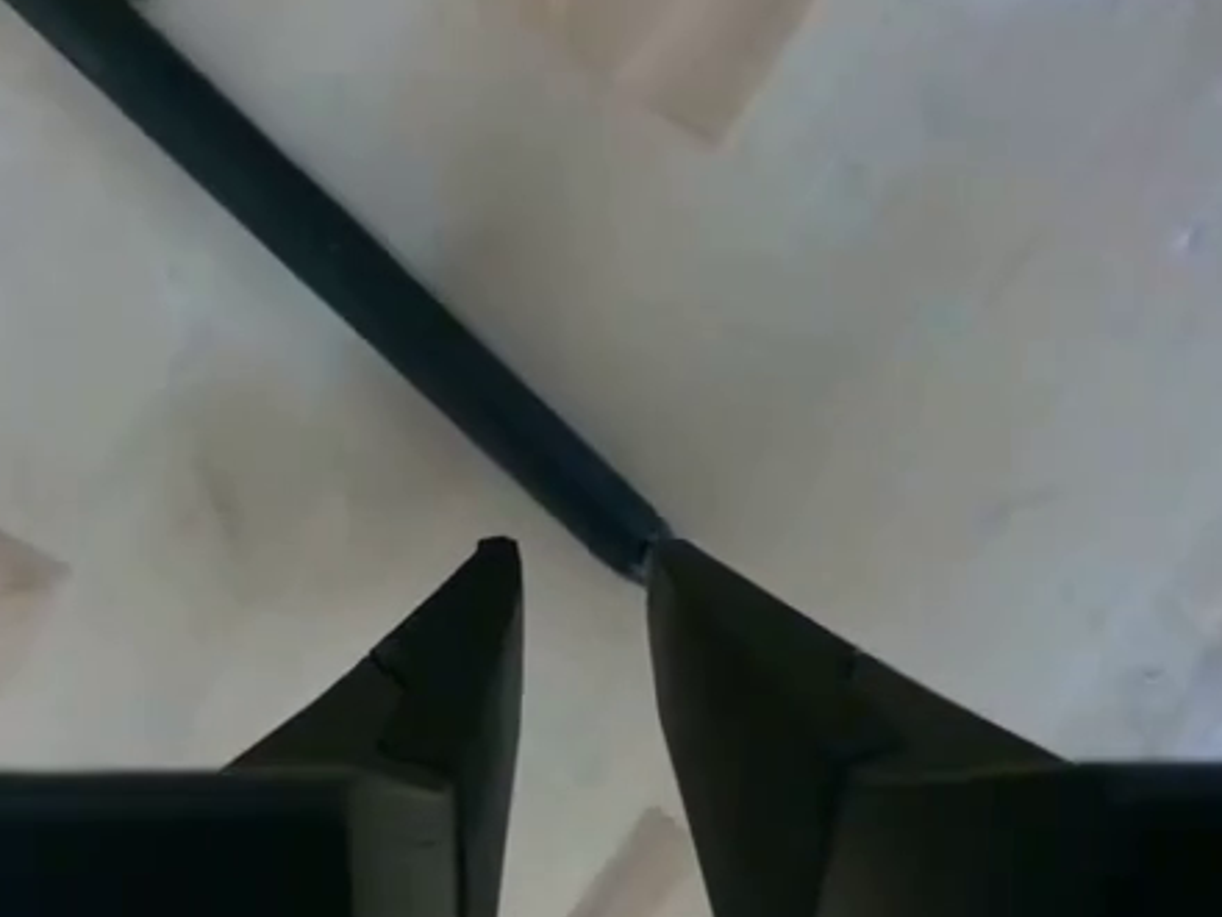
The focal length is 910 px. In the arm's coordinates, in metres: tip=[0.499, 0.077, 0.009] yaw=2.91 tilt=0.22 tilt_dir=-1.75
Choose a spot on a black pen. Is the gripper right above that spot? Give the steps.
Black pen: pixel (329, 270)
Where the gripper would land: (601, 564)
Gap right in the image ~ -0.035 m
Gap up in the image ~ 0.038 m
Image right, in the arm's axes = (cos(yaw), sin(yaw)) = (cos(2.91), sin(2.91)) = (-0.973, 0.230)
Image up, in the arm's axes = (-sin(yaw), cos(yaw)) = (-0.230, -0.973)
Move = gap right * image right + gap up * image up = -0.035 * (-0.973, 0.230) + 0.038 * (-0.230, -0.973) = (0.025, -0.045) m
Goal = tip + move = (0.499, 0.077) + (0.025, -0.045) = (0.524, 0.032) m
Distance to move = sqrt(0.025**2 + (-0.045)**2) = 0.051 m
Lined up (within 0.02 m)? 0.051 >= 0.02, so no
